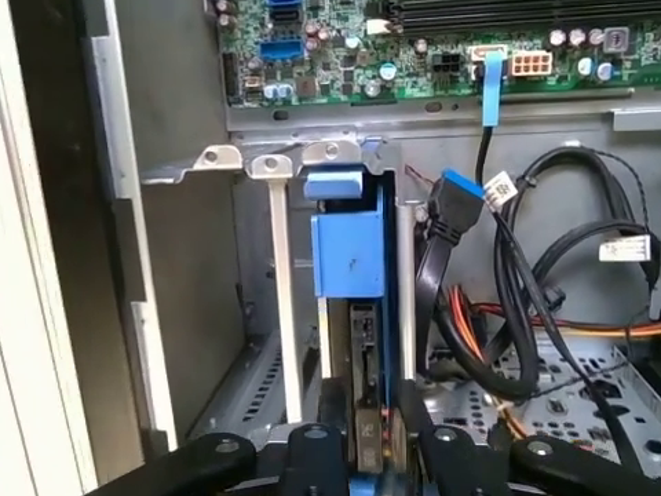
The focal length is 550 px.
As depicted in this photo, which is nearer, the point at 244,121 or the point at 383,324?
the point at 383,324

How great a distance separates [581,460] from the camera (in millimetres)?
101

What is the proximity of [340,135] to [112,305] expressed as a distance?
0.179 m

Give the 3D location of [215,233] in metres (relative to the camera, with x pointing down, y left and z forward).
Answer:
(-0.008, 0.060, 0.286)

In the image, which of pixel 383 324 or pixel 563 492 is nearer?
pixel 563 492

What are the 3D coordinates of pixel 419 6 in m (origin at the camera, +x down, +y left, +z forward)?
(-0.121, -0.044, 0.270)

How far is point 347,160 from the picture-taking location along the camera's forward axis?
6.24 inches

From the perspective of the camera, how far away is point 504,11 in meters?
0.267

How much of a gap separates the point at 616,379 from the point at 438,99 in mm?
178

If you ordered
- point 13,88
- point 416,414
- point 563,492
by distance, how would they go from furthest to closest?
1. point 13,88
2. point 416,414
3. point 563,492

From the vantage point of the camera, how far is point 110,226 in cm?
16.0

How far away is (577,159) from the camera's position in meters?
0.296

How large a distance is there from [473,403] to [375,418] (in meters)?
0.107

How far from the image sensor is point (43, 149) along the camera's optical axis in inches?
6.02

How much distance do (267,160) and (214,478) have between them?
93mm

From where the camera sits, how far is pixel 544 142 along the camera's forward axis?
0.298 m

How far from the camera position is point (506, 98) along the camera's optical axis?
11.44 inches

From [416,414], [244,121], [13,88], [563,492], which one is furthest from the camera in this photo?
[13,88]

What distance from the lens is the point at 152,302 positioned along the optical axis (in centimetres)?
16.9

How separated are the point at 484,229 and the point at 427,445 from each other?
21.8 cm

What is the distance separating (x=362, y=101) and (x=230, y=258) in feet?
0.379

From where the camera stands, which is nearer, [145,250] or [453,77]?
[145,250]

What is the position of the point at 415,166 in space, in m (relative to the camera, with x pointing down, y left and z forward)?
(-0.046, -0.048, 0.309)
